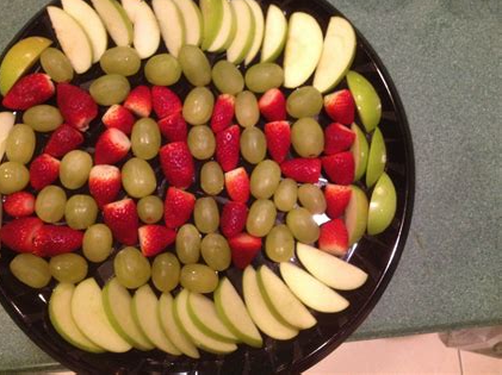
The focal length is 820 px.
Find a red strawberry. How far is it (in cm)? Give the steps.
Pixel: (29, 92)
Edge pixels: (1, 104), (51, 81)
Apparent size = sqrt((51 - 1)**2 + (104 - 81)**2) = 55 px
Real size ~ 4.7 cm
Depth = focal length * real size / apparent size = 820 * 4.7 / 55 = 70.1 cm
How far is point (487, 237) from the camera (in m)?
0.731
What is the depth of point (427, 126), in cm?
74.6
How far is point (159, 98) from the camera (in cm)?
70.2
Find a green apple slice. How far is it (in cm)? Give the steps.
Pixel: (335, 54)
Edge pixels: (323, 92), (345, 19)
Apparent size = sqrt((345 - 323)**2 + (92 - 19)**2) = 76 px
Real size ~ 6.5 cm
Depth = focal length * real size / apparent size = 820 * 6.5 / 76 = 70.1 cm
